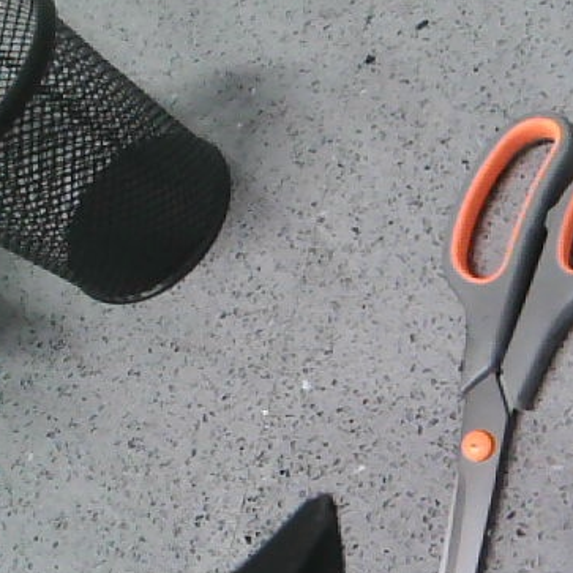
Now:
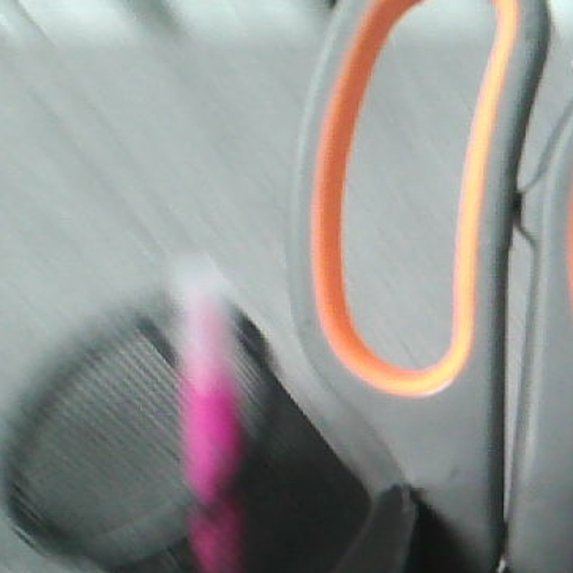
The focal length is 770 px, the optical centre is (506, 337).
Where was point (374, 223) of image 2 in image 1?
out of view
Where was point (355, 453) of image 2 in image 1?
[202, 113]
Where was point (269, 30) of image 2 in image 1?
out of view
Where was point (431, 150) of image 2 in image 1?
out of view
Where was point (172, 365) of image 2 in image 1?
out of view
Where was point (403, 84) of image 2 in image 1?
out of view
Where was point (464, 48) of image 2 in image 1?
out of view
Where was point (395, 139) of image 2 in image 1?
out of view
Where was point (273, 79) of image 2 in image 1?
out of view
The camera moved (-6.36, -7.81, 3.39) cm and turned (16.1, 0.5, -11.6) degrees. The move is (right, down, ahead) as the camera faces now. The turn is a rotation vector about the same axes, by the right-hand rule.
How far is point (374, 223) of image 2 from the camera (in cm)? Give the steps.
Same point in image 1: out of view, so can't triangulate
Depth ≈ 43.7 cm
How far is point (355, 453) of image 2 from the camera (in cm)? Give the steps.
Same point in image 1: (202, 113)
Lens distortion: small
Corrected for the turn = (202, 113) rotated by (-16.1, -0.5, 11.6) degrees = (237, 280)
Parallax in y = 280 - 453 = -173 px
Pixels from centre = 280 - 337 = -57 px
Depth = (focal length * move down - pixels from centre * move ahead) / parallax = (770 * (-7.81) - (-57) * 3.39) / (-173) = (-6013.7 - (-193.23)) / (-173) = -5820.47 / (-173) = 33.6 cm
